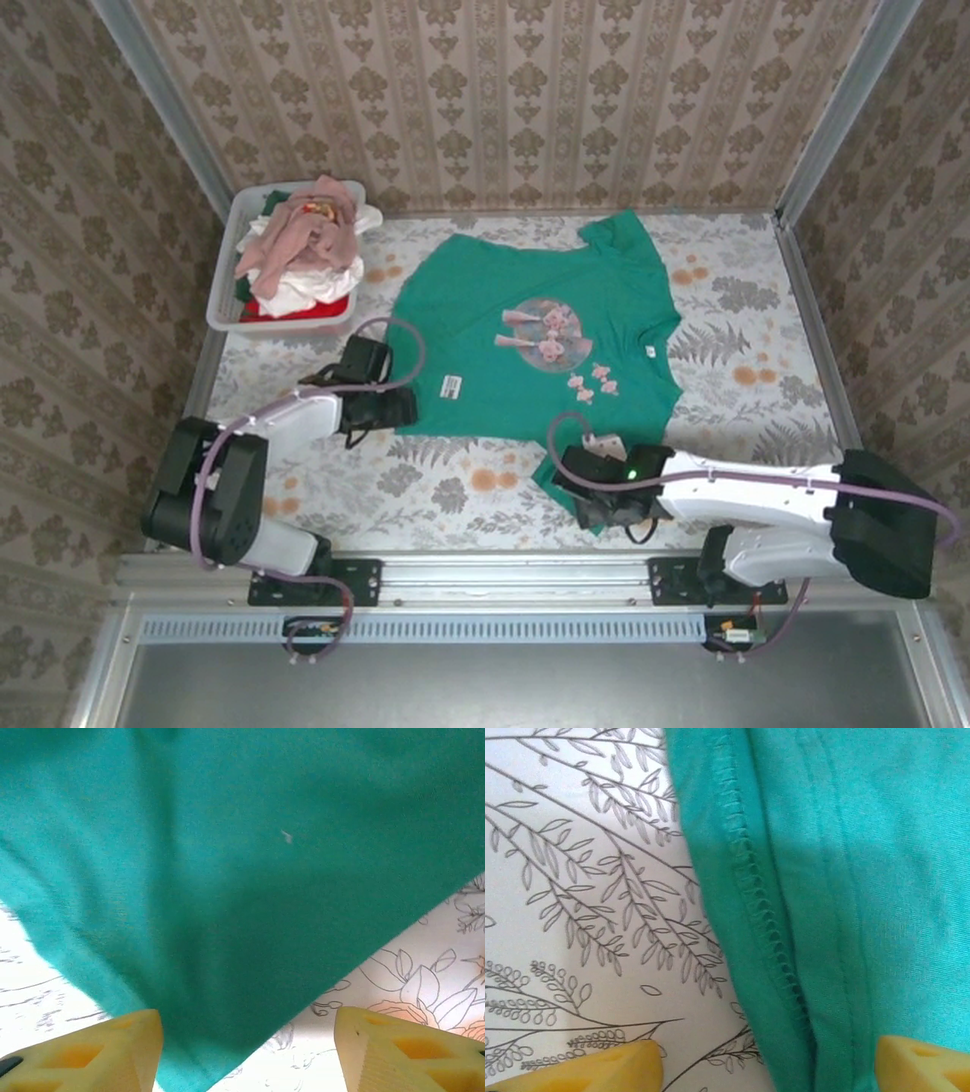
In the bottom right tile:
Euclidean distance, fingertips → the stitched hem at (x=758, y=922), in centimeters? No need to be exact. 4 cm
